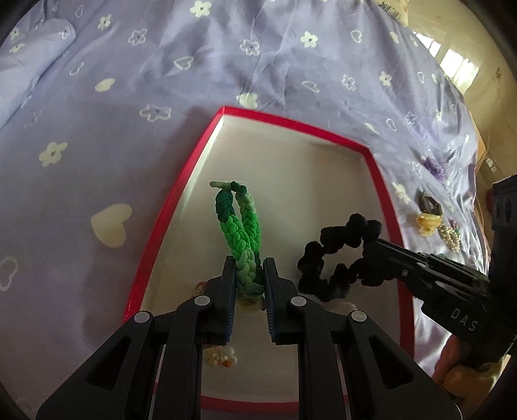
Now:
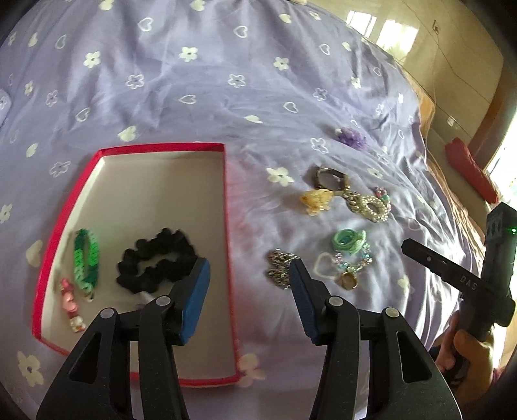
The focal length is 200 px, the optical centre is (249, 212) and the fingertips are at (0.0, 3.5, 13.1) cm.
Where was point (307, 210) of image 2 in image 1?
[420, 230]
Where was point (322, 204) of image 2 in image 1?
[433, 228]
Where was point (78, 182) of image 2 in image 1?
[204, 133]
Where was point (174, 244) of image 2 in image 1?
[369, 236]
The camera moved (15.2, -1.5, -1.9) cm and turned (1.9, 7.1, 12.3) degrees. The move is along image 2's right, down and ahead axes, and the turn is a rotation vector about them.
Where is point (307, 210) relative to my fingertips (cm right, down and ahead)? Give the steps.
Match in image 1: (420, 230)
Lens distortion: too large to triangulate
Depth by eye ≈ 26.7 cm
Right of the camera ≈ 8.1 cm
Down from the camera ≈ -0.4 cm
Offset = (right, down, depth) − fingertips = (8.1, -0.4, 26.7) − (0.0, 3.5, 13.1) = (8.1, -3.9, 13.6) cm
Between the fingers? no
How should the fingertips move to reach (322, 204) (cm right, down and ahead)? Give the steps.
Match in image 1: (433, 228)
Lens distortion: too large to triangulate
Depth by eye ≈ 25.8 cm
Right of the camera ≈ 9.9 cm
Down from the camera ≈ -1.1 cm
Offset = (right, down, depth) − fingertips = (9.9, -1.1, 25.8) − (0.0, 3.5, 13.1) = (9.9, -4.6, 12.7) cm
Between the fingers? no
